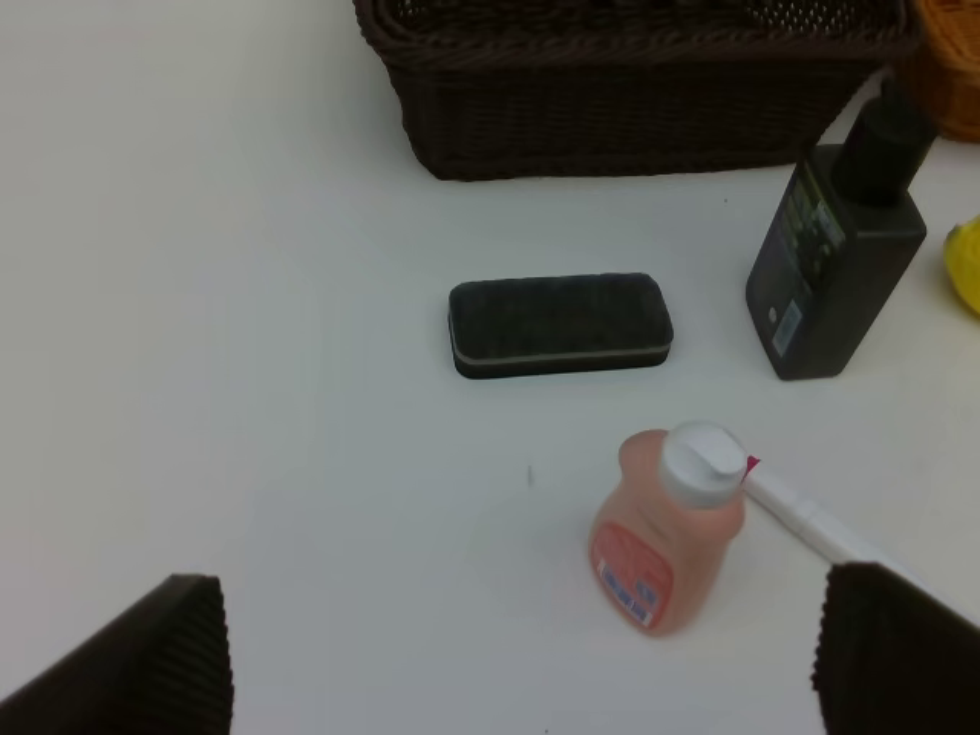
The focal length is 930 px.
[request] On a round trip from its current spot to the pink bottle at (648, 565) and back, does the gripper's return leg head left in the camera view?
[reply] Yes.
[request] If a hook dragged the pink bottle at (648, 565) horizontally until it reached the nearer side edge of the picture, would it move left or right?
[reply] Right.
